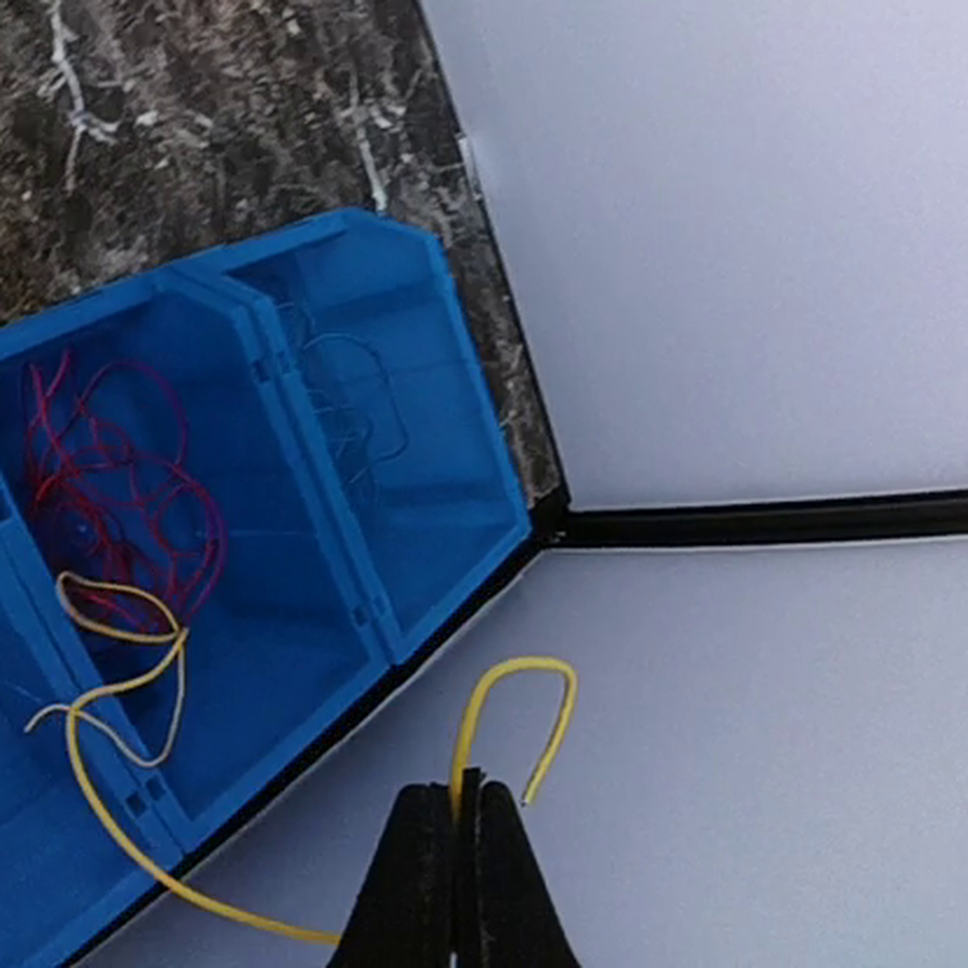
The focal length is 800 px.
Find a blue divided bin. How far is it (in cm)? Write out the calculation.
Position in the image: (365, 325)
Edge pixels: (290, 227), (486, 577)
Size in the image = √((486 − 290)² + (577 − 227)²) = 401 px
Physical size ≈ 24.1 cm
Distance = focal length × physical size / size in the image = 800 × 24.1 / 401 = 48.1 cm
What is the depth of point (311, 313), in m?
0.536
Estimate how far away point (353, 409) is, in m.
0.547
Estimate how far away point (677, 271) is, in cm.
67.0
